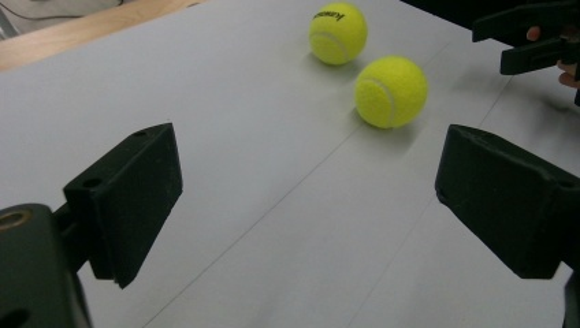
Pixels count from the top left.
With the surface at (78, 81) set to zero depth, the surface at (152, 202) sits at -21.7 cm.
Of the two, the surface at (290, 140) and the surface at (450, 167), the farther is the surface at (290, 140).
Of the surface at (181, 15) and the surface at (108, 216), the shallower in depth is the surface at (108, 216).
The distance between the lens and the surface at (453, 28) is 45.6 cm.
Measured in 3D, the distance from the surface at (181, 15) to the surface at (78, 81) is 16.7 cm.
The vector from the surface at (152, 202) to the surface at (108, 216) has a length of 1.6 cm.
